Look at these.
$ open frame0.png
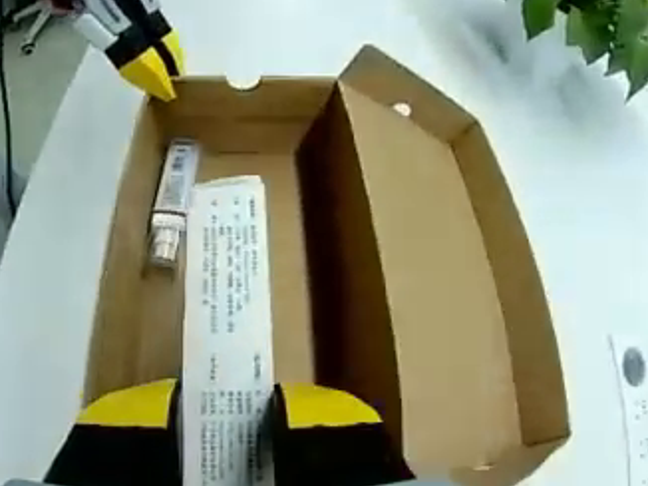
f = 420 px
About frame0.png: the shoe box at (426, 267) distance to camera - 0.27 meters
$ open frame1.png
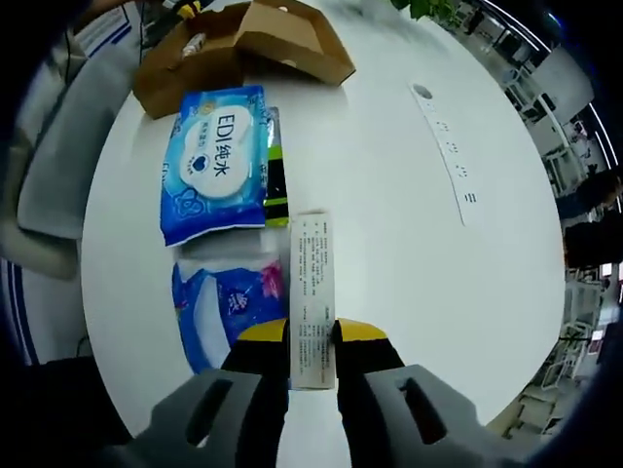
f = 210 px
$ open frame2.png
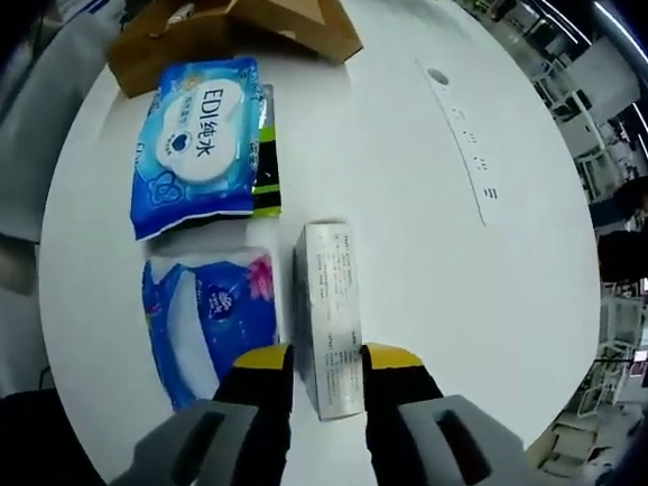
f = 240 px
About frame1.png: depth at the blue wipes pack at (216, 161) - 0.17 meters
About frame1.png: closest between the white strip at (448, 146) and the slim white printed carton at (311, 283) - the slim white printed carton
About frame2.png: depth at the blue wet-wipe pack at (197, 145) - 0.15 meters
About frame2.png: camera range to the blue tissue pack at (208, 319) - 0.12 meters
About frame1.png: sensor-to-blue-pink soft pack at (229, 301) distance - 0.13 meters
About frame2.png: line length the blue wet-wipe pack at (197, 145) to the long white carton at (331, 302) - 0.15 meters
